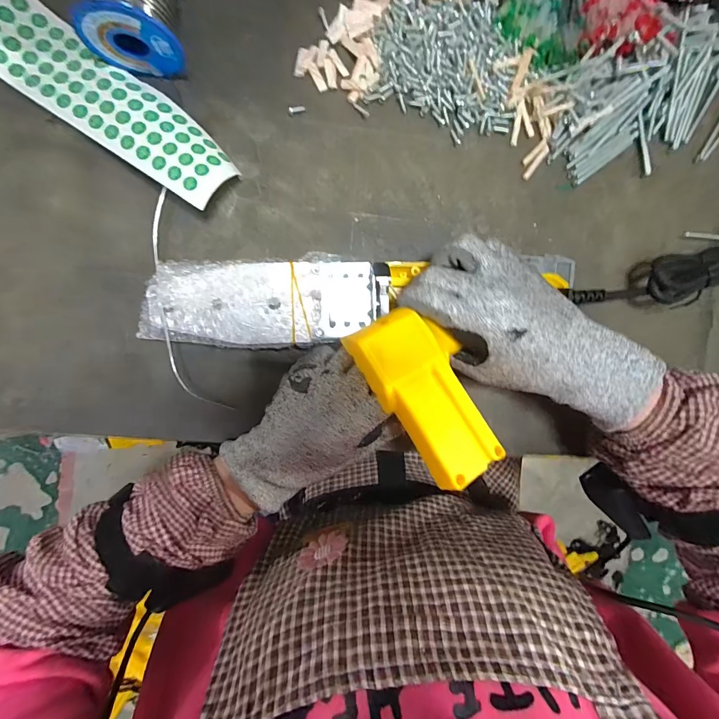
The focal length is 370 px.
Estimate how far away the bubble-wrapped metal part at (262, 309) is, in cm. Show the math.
Edges: (141, 308), (389, 300)
Physical span ≈ 18.4 cm
Apparent span = √((389 - 141)² + (308 - 300)²) = 248 px
Distance = focal length · physical span / apparent span = 370 · 18.4 / 248 = 27.5 cm
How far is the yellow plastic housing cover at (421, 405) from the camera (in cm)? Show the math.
Edges: (383, 317), (482, 475)
Physical span ≈ 12.0 cm
Apparent span = √((482 - 383)² + (475 - 317)²) = 186 px
Distance = focal length · physical span / apparent span = 370 · 12.0 / 186 = 23.9 cm
